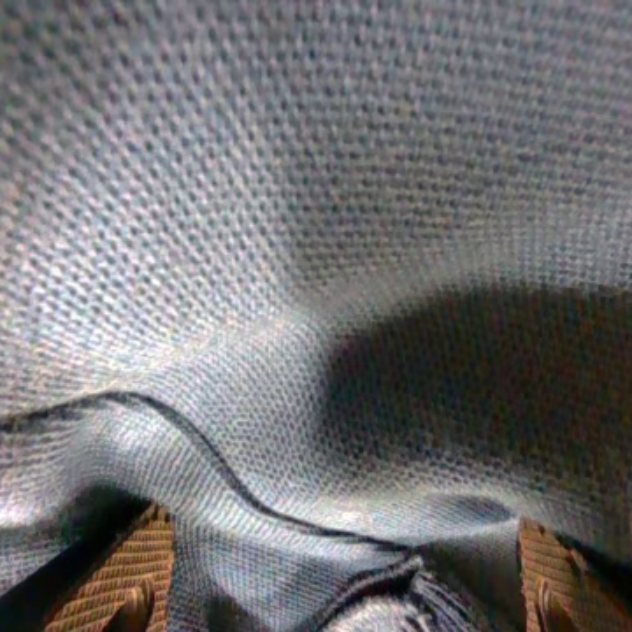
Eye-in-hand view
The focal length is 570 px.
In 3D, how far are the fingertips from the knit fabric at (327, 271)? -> 0.05 metres
